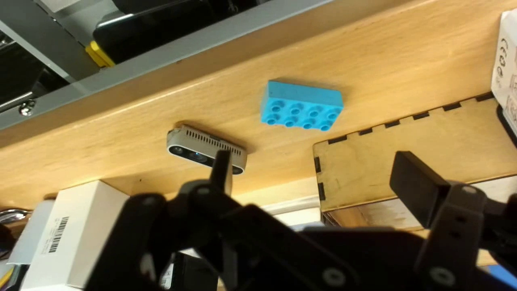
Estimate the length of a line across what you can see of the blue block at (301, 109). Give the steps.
Actual size ≈ 3.6 cm
Opposite edges: (299, 127), (305, 85)
Size in the image = √((305 − 299)² + (127 − 85)²) = 42 px
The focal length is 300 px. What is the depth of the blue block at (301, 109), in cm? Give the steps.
Distance = focal length × actual size / size in the image = 300 × 3.6 / 42 = 25.7 cm
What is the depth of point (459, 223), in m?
0.09
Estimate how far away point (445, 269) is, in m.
0.07
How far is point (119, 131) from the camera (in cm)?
29.7
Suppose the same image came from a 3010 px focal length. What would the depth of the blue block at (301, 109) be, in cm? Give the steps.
Distance = focal length × actual size / size in the image = 3010 × 3.6 / 42 = 258.0 cm
